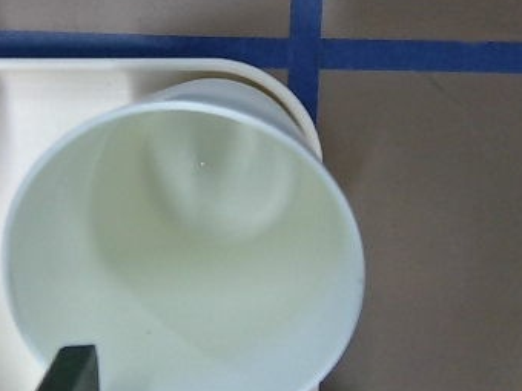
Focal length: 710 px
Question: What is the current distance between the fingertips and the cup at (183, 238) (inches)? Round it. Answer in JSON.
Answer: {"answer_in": 3}

